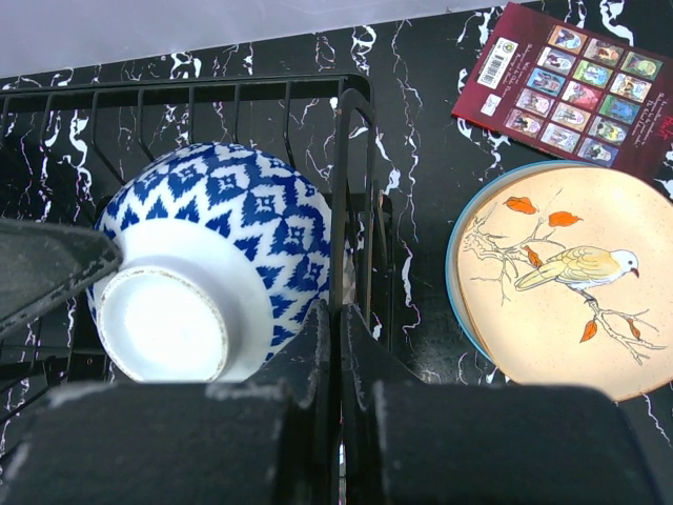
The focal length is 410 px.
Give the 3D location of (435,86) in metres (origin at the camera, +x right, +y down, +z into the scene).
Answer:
(0.100, -0.179, 0.431)

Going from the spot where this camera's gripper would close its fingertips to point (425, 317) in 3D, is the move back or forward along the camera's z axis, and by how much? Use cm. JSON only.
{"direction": "forward", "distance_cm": 24.2}

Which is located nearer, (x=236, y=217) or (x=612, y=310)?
(x=236, y=217)

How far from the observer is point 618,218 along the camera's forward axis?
35.9 cm

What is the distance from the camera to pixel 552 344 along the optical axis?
0.351 meters

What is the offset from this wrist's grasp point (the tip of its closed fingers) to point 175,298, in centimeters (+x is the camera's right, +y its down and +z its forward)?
(-5.0, -0.6, -2.0)

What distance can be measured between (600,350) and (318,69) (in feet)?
1.288

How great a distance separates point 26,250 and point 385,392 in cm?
13.7

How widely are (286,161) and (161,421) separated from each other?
16.89 inches

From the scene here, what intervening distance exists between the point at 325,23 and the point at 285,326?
1.373ft

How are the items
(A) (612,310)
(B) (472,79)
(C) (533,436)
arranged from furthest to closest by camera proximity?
1. (B) (472,79)
2. (A) (612,310)
3. (C) (533,436)

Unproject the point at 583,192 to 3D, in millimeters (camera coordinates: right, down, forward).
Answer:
(216, -58, 365)

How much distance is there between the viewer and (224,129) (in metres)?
0.459

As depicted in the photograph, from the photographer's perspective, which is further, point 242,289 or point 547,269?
point 547,269

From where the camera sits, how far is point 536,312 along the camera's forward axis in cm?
35.8

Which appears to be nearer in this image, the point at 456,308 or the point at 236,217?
the point at 236,217

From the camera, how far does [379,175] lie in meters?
0.423

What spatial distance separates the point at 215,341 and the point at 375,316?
279 mm

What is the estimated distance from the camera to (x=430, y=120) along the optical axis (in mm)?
425

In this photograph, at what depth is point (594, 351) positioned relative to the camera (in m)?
0.344

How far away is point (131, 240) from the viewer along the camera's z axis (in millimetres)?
140

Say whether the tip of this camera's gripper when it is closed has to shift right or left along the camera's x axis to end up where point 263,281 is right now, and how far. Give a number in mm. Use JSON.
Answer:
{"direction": "left", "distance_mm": 24}

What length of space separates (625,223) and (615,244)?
2.0cm

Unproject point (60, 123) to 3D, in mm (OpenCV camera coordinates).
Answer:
(-340, -162, 494)

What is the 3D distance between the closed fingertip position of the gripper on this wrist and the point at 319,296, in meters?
0.009

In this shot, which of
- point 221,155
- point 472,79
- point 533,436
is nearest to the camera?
point 533,436

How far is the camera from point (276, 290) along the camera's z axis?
142 millimetres
